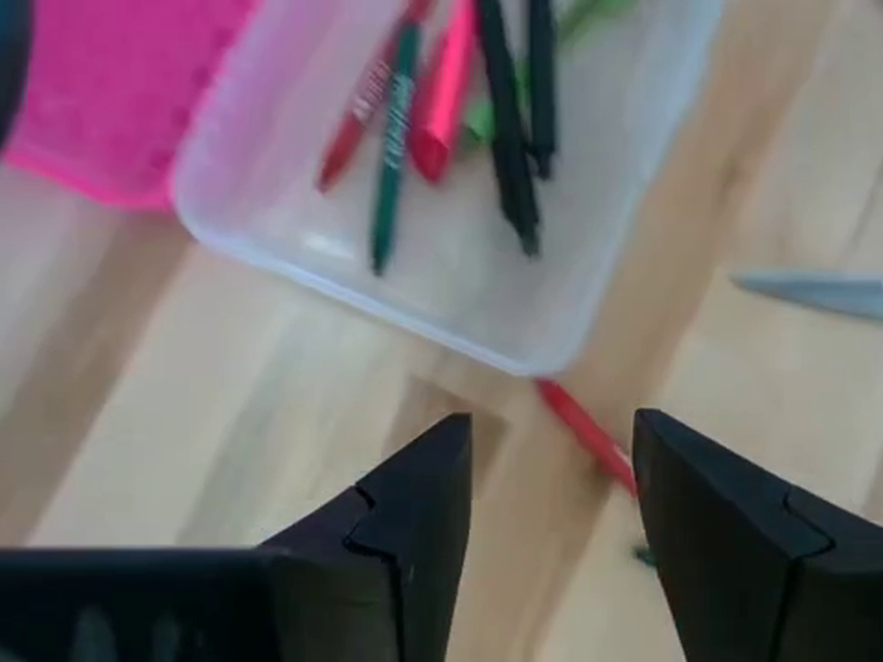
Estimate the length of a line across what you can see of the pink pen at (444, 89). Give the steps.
True span ~ 1.7 cm
Endpoints: (422, 84), (467, 94)
Span in the image = sqrt((467 - 422)**2 + (94 - 84)**2) = 46 px
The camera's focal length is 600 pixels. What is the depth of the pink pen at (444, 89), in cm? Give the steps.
Distance from the camera = focal length * true span / span in the image = 600 * 1.7 / 46 = 22.2 cm
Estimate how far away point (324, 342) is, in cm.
21.2
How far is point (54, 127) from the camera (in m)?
0.21
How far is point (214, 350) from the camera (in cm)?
21.0
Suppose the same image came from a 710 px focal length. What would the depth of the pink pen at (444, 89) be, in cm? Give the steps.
Distance from the camera = focal length * true span / span in the image = 710 * 1.7 / 46 = 26.2 cm
